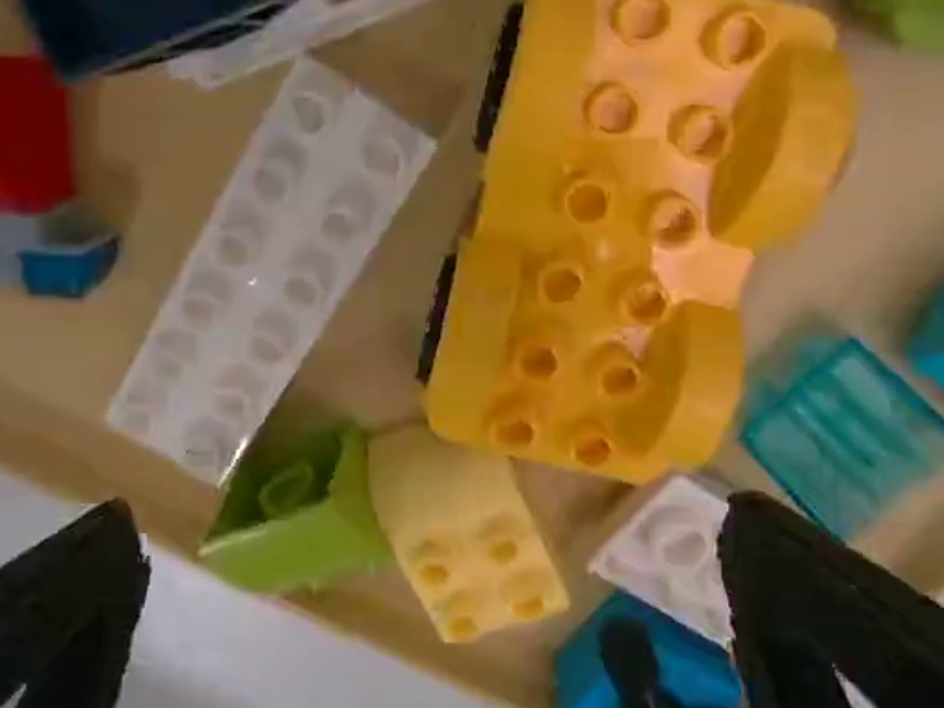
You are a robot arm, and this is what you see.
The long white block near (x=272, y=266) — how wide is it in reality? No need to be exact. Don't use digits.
Three centimetres.

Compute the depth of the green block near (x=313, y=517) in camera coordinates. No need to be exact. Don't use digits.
Fifteen centimetres.

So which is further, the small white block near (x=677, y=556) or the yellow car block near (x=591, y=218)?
The small white block.

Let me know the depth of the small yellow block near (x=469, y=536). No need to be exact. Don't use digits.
Sixteen centimetres.

